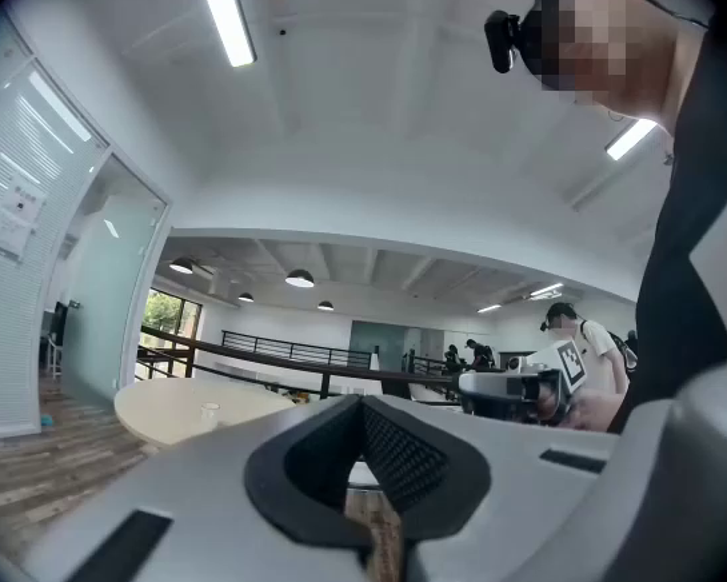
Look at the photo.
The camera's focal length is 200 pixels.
| distance to point column 342, row 295 minus distance to the cup at column 211, row 411 | 21.9 feet. |
| farther from camera (point column 216, row 216 vs point column 239, row 248) | Point column 239, row 248. |
| viewer distance to point column 472, row 164 | 6.7 feet. |
| point column 216, row 216–the cup at column 211, row 411 distance | 6.4 feet. |
| point column 426, row 186 depth (from camera) | 6.3 feet. |
| point column 430, row 180 camera depth | 6.4 feet. |
